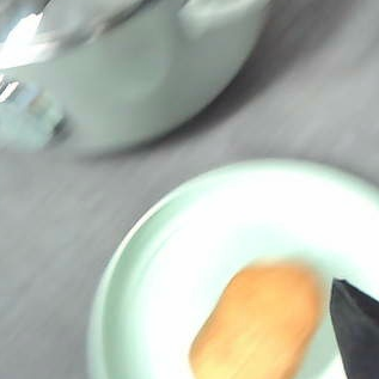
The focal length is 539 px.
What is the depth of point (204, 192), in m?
0.341
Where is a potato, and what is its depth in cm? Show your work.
Pixel: (257, 334)
Edges: (216, 305), (305, 361)
Span in pixels = √((305 − 216)² + (361 − 305)²) = 105 px
Real span ≈ 5.1 cm
Depth = focal length × real span ÷ span in pixels = 539 × 5.1 ÷ 105 = 26.2 cm
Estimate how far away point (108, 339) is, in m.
0.322
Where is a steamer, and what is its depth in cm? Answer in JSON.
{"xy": [128, 65], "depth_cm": 28.8}
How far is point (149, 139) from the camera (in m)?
0.389
